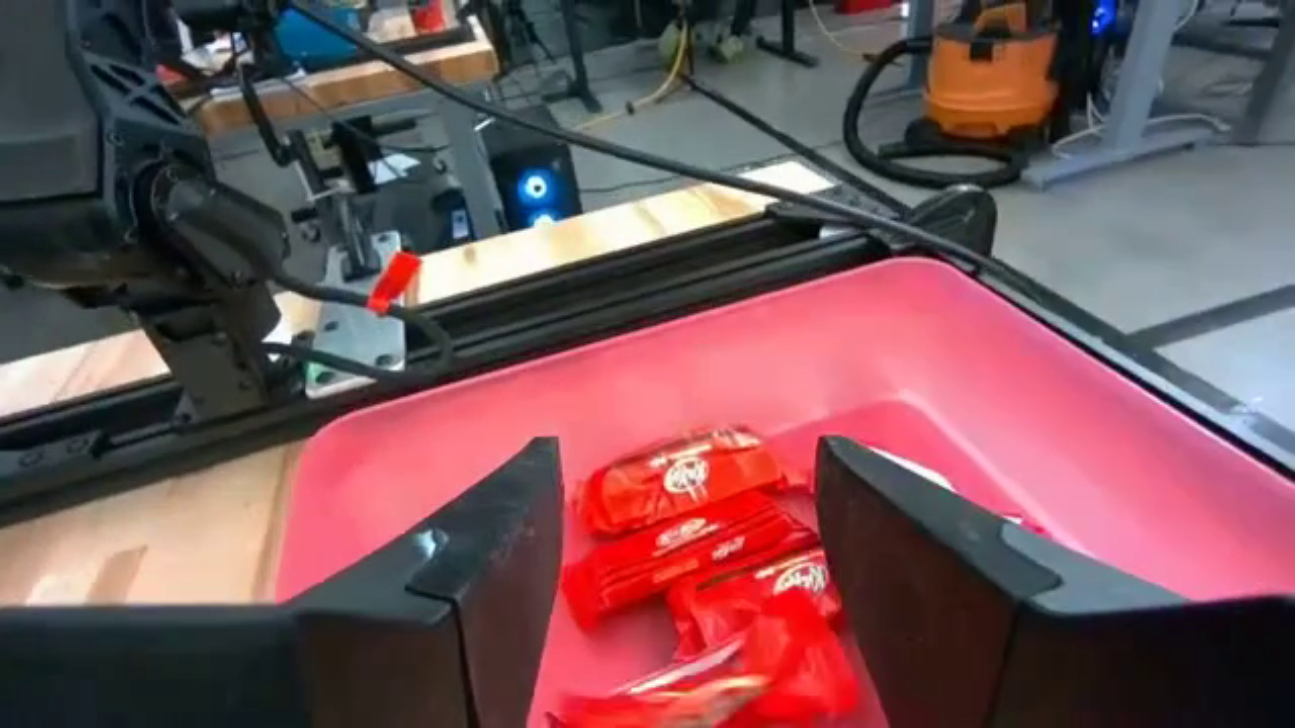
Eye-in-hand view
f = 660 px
narrower than 0.01 meters, the red sweet near (713, 464)? Yes or no?
no
What would a ruler say the red sweet near (713, 464) is, lengthwise? Roughly is fine.
0.08 meters, roughly.
Next: the red sweet near (713, 464) or the red candy near (717, 597), which is closer to the camera?
Closer: the red candy
